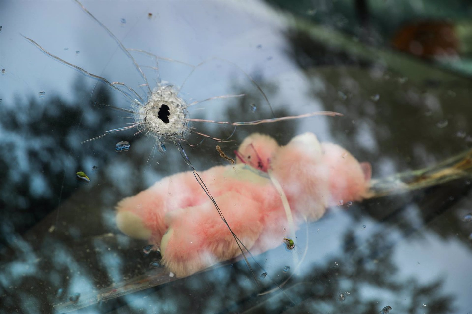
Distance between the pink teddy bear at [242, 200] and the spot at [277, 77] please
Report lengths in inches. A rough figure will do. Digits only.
8

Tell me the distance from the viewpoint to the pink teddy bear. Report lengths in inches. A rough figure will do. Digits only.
16

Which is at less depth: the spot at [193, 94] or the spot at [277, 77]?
spot at [193, 94]

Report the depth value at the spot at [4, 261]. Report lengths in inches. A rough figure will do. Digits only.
17

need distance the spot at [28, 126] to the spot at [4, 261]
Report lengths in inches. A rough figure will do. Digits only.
5

